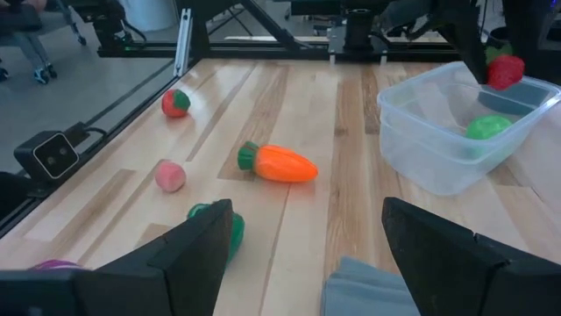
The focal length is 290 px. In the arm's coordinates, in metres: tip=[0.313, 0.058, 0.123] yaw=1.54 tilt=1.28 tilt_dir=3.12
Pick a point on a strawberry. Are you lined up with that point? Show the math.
Strawberry: pixel (505, 68)
Spot straight below the gripper: below the image
Error right in the image ≈ 0.186 m
Error up in the image ≈ 0.173 m
Image right, in the arm's axes = (cos(yaw), sin(yaw)) = (cos(1.54), sin(1.54)) = (0.031, 1.000)
Image up, in the arm's axes = (-sin(yaw), cos(yaw)) = (-1.000, 0.031)
Move = error right · image right + error up · image up = 0.186 · (0.031, 1.000) + 0.173 · (-1.000, 0.031) = (-0.167, 0.191) m
New position = tip + move = (0.313, 0.058) + (-0.167, 0.191) = (0.146, 0.249) m
Distance to move = √((-0.167)² + 0.191²) = 0.254 m
Lined up (within 0.02 m)? 0.254 ≥ 0.02, so no
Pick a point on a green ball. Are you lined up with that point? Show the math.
Green ball: pixel (487, 125)
Spot straight below the gripper: below the image
Error right in the image ≈ 0.221 m
Error up in the image ≈ 0.202 m
Image right, in the arm's axes = (cos(yaw), sin(yaw)) = (cos(1.54), sin(1.54)) = (0.031, 1.000)
Image up, in the arm's axes = (-sin(yaw), cos(yaw)) = (-1.000, 0.031)
Move = error right · image right + error up · image up = 0.221 · (0.031, 1.000) + 0.202 · (-1.000, 0.031) = (-0.195, 0.227) m
New position = tip + move = (0.313, 0.058) + (-0.195, 0.227) = (0.118, 0.285) m
Distance to move = √((-0.195)² + 0.227²) = 0.299 m
Lined up (within 0.02 m)? 0.299 ≥ 0.02, so no
